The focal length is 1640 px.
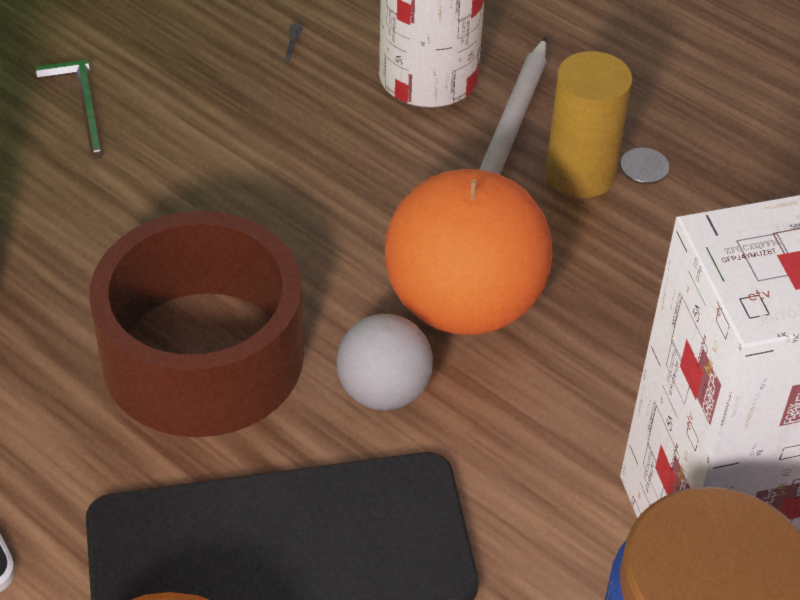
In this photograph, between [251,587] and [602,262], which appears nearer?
[251,587]

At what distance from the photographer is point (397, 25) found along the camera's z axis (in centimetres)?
83.0

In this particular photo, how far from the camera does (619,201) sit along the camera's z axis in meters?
0.828

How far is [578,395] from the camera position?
747 mm

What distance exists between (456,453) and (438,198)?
4.45 inches

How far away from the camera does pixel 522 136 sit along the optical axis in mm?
857

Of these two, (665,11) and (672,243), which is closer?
(672,243)

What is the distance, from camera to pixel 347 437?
0.729 m

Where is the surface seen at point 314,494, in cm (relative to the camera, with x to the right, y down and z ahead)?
(-3.6, 8.3, 69.8)

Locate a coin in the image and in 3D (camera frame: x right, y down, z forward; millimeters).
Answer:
(644, 166), at (125, -68, 842)

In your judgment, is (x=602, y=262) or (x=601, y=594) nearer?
(x=601, y=594)

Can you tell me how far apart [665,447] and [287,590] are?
0.163 m

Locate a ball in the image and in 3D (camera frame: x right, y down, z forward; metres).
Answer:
[384, 362], at (-0.007, 0.027, 0.708)

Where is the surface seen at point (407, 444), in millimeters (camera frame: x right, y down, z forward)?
(3, 64, 727)

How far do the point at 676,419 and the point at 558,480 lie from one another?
9.8cm

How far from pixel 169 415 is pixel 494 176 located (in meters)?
0.181

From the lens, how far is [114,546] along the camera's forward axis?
2.229 feet

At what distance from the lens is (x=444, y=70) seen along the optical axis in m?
0.845

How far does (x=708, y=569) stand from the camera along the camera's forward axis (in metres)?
0.549
